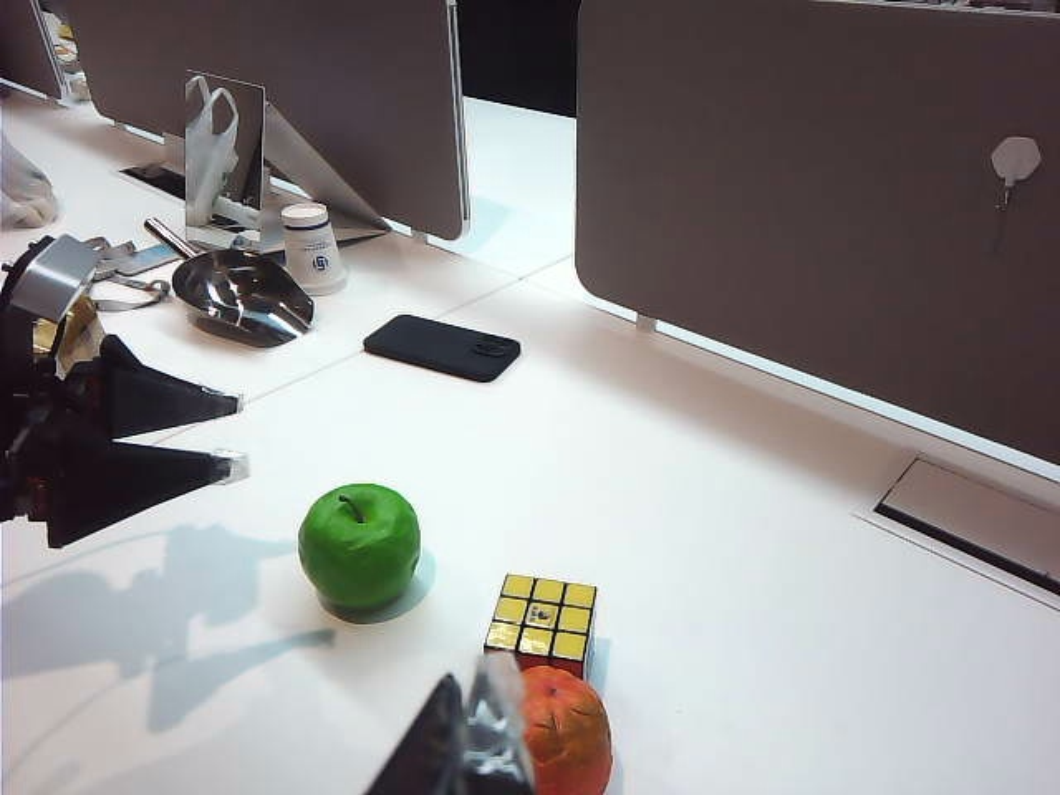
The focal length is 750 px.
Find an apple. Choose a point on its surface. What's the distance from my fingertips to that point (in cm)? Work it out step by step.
Where the fingertips would meet: pixel (469, 688), depth ≈ 9.6 cm
Apple: pixel (358, 537), depth ≈ 48.4 cm
Ahead = object depth − fingertip depth = 48.4 − 9.6 = 38.8 cm
Right of the fingertips ≈ -10.7 cm
Down from the fingertips ≈ 5.4 cm
Straight-line distance = √(ahead² + right² + down²) = √(38.8² + (-10.7)² + 5.4²) = 40.6 cm
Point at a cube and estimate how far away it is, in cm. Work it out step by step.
Location: (542, 616)
Edges: (492, 616), (590, 632)
Size in the image = √((590 − 492)² + (632 − 616)²) = 99 px
True size ≈ 5.8 cm
Depth = focal length × true size / size in the image = 750 × 5.8 / 99 = 43.9 cm
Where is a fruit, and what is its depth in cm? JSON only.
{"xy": [568, 732], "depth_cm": 37.1}
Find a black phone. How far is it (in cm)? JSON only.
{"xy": [472, 355], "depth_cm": 79.5}
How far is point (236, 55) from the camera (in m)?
1.18
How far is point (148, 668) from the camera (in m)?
0.48
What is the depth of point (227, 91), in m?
1.02
